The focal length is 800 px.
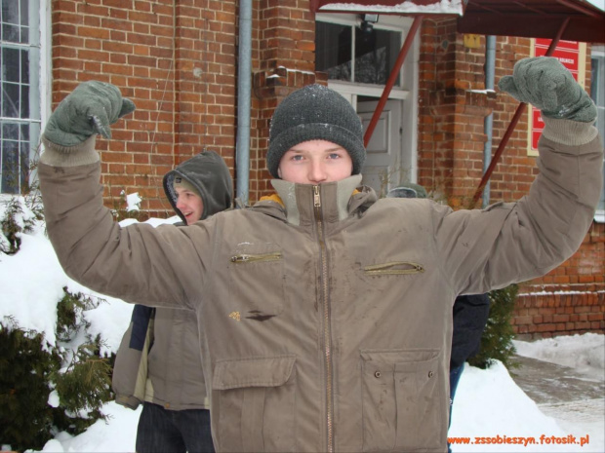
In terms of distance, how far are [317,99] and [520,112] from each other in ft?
18.5

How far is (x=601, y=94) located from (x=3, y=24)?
284 inches

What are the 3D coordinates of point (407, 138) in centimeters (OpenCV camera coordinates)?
(112, -94, 856)

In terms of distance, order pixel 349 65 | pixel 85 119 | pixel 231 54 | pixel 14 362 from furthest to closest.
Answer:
pixel 349 65
pixel 231 54
pixel 14 362
pixel 85 119

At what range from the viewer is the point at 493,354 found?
6.25 meters

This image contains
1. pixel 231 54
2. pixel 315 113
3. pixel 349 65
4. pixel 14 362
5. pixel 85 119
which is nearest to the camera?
pixel 85 119

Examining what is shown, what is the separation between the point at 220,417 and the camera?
1918 millimetres

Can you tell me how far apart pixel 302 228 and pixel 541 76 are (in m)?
0.67

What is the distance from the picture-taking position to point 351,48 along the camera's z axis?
834 cm

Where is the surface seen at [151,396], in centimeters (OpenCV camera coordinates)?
(-62, 70, 328)

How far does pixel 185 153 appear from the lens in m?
6.53

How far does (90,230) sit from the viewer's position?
1813mm

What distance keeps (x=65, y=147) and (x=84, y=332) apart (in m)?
2.84

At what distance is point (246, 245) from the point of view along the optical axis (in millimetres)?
1981

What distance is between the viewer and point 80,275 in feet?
6.00

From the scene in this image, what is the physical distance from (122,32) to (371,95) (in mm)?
3059

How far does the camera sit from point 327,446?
185 cm

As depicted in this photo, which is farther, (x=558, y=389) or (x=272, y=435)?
(x=558, y=389)

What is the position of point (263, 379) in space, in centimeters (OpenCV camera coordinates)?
(-9, 36, 188)

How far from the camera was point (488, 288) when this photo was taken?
2.09 metres

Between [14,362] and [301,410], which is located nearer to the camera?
[301,410]

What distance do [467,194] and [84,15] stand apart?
4097 mm

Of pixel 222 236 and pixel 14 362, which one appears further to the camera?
pixel 14 362
